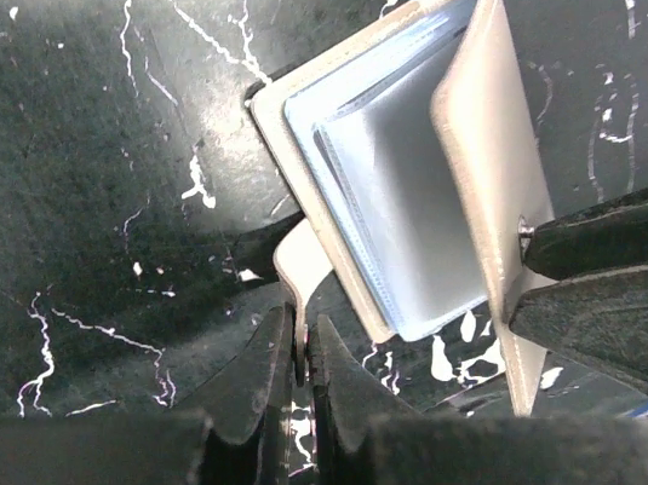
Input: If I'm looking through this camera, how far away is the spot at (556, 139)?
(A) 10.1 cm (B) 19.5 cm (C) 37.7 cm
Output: B
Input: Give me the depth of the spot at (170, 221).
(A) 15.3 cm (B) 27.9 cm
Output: A
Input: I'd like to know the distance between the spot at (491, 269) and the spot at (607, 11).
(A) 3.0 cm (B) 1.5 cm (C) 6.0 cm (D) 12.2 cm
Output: D
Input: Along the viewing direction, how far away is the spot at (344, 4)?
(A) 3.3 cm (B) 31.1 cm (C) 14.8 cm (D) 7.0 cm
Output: C
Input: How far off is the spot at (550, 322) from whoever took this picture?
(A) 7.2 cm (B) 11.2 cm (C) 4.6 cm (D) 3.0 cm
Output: B
